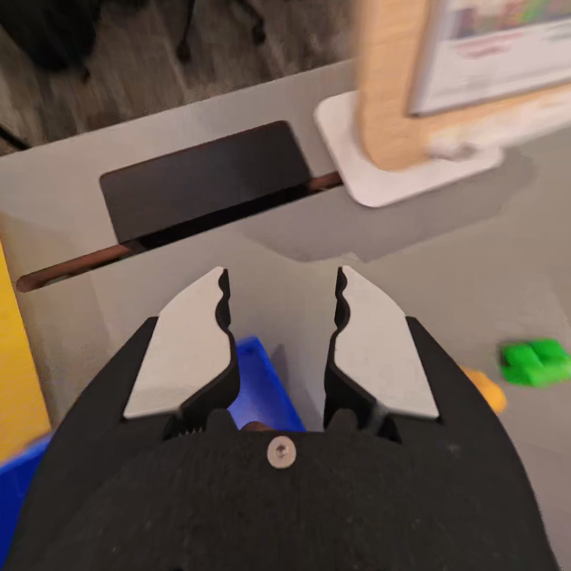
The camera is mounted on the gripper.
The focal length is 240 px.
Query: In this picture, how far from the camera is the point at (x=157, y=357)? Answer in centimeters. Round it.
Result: around 7 cm
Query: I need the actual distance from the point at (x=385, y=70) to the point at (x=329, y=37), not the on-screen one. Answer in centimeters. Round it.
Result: around 160 cm
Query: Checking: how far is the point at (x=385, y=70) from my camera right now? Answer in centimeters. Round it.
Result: around 14 cm
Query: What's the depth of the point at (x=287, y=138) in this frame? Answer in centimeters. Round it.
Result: around 32 cm
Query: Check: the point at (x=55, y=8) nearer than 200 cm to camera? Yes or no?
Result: yes
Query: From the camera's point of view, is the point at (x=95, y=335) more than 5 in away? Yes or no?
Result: yes
